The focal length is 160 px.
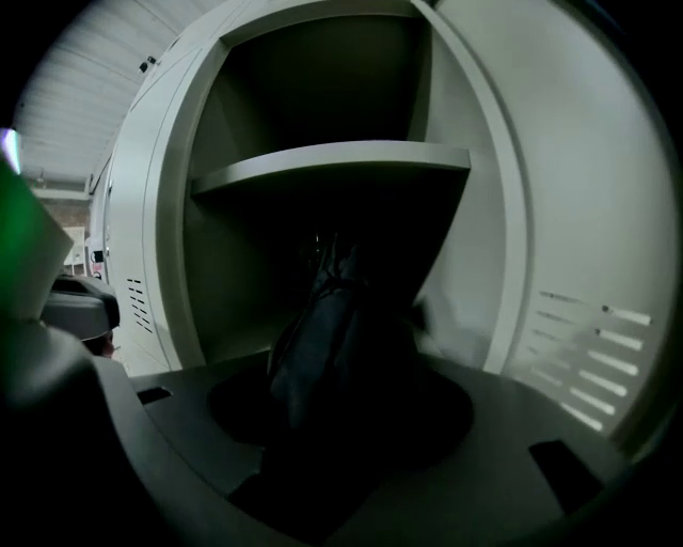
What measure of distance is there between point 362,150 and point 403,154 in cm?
3.4

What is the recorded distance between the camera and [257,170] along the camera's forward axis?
4.89 inches

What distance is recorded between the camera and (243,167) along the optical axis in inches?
4.91

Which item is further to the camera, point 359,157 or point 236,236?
point 236,236

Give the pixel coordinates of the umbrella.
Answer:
(319, 343)

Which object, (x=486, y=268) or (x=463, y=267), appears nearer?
(x=486, y=268)

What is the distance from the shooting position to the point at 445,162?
106 millimetres

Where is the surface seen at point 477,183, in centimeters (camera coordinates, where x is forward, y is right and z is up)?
(10.0, 11.1, 7.2)

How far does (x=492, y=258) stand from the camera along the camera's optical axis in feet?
0.31

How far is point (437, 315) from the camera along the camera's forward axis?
0.598ft

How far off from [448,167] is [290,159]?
13.7cm

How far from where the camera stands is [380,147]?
112mm

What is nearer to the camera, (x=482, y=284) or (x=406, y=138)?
(x=482, y=284)

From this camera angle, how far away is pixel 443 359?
147 mm

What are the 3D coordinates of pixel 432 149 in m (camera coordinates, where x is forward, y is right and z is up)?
(0.106, 0.076, 0.102)

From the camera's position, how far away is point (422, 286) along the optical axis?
236 millimetres

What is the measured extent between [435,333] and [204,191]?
12.66 inches
